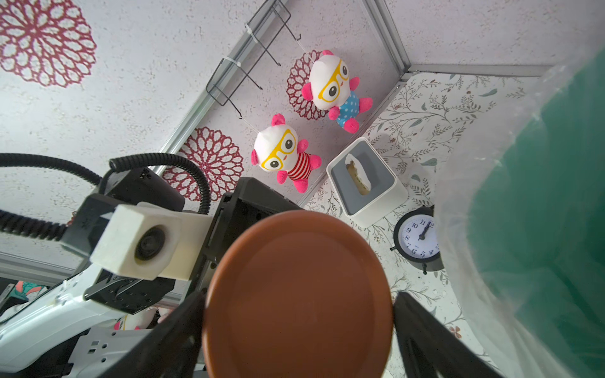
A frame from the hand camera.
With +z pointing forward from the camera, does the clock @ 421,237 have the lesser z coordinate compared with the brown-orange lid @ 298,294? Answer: No
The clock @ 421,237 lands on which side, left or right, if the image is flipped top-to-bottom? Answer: Right
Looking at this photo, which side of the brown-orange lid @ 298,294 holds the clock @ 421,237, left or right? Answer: Right
